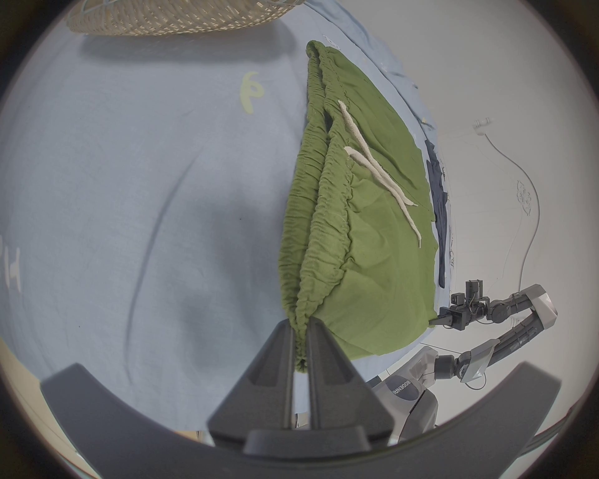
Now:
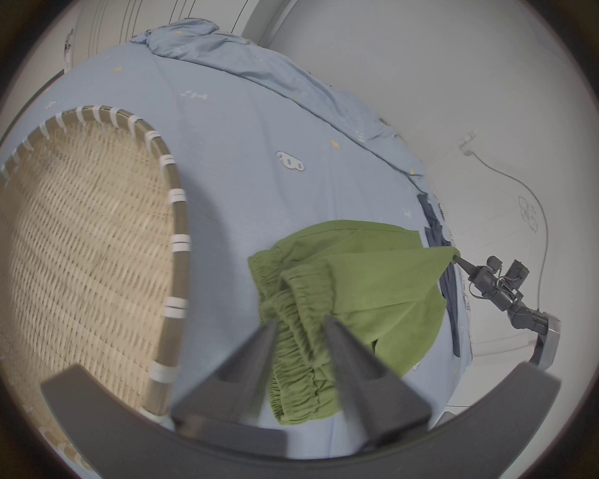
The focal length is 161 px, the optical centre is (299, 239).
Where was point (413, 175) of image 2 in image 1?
[424, 124]
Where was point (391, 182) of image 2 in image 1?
[404, 109]
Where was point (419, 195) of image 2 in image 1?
[427, 141]
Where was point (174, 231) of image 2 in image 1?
moved
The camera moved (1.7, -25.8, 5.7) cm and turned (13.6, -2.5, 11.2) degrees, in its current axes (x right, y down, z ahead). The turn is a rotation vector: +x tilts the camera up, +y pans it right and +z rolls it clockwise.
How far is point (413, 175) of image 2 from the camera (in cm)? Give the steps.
Match in image 1: (424, 124)
Lens distortion: too large to triangulate
Depth by eye ≈ 65.5 cm
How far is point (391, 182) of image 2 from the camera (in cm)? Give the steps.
Match in image 1: (404, 109)
Lens distortion: too large to triangulate
Depth by eye ≈ 48.3 cm
